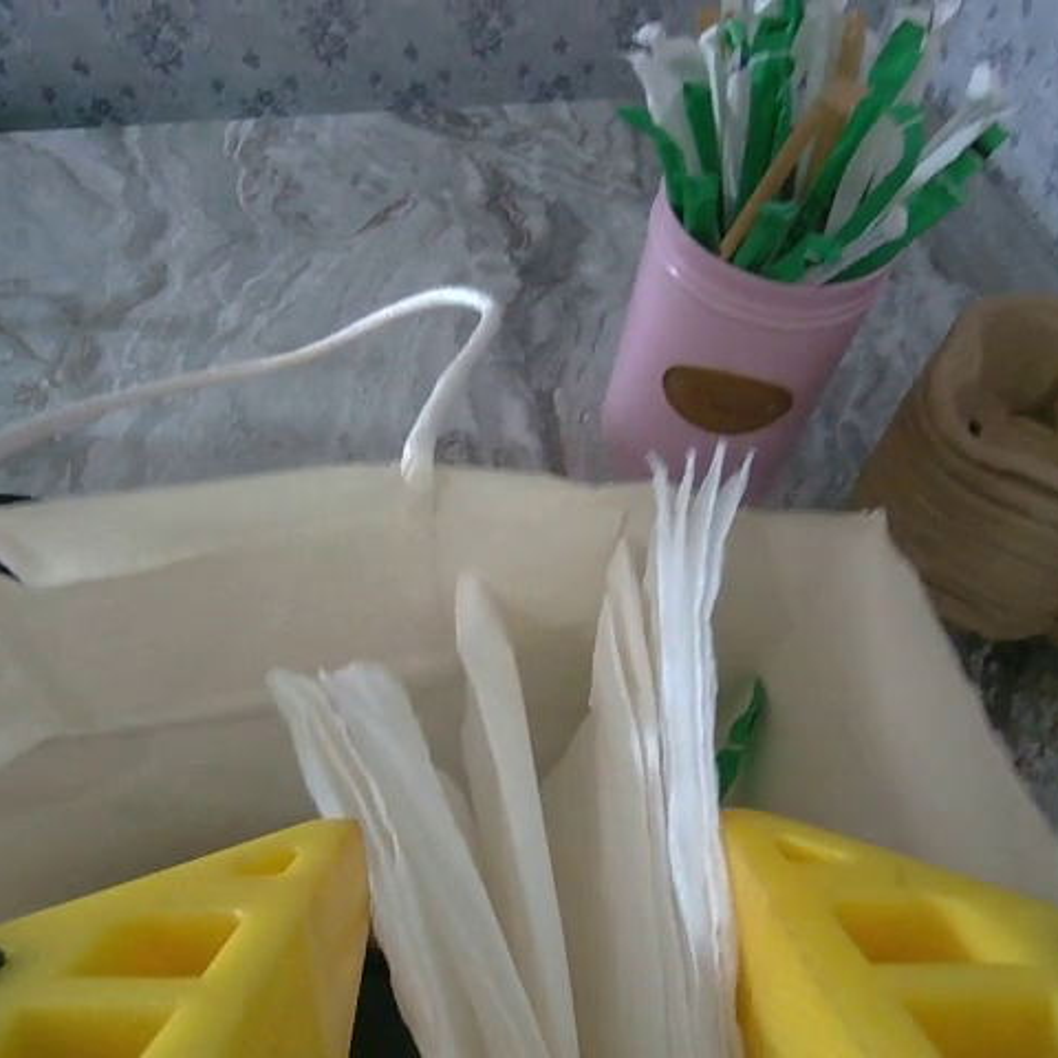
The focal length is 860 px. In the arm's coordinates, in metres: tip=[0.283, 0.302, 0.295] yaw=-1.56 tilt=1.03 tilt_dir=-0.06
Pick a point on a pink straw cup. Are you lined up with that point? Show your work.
Pink straw cup: pixel (735, 364)
Going straight down, the gripper lands at: (450, 1029)
Gap right in the image ≈ 0.108 m
Gap up in the image ≈ 0.237 m
Image right, in the arm's axes = (cos(yaw), sin(yaw)) = (cos(-1.56), sin(-1.56)) = (0.011, -1.000)
Image up, in the arm's axes = (-sin(yaw), cos(yaw)) = (1.000, 0.011)
Move = gap right * image right + gap up * image up = 0.108 * (0.011, -1.000) + 0.237 * (1.000, 0.011) = (0.238, -0.105) m
Goal = tip + move = (0.283, 0.302) + (0.238, -0.105) = (0.521, 0.197) m
Length of the move = sqrt(0.238^2 + (-0.105)^2) = 0.260 m
Lined up (within 0.02 m)? 0.260 >= 0.02, so no
